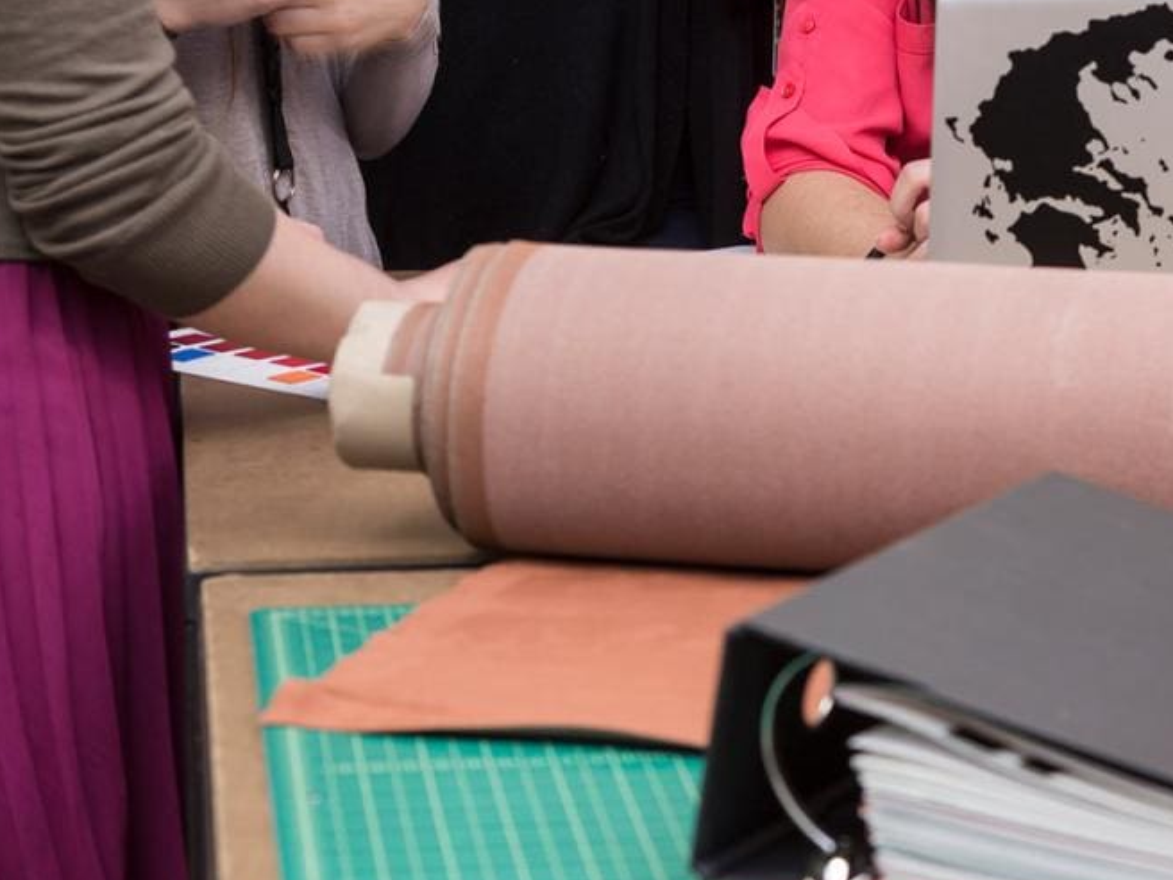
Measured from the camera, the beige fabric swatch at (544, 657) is 6 feet away.
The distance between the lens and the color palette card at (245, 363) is 7 feet.
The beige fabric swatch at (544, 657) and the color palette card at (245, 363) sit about 2 feet from each other.
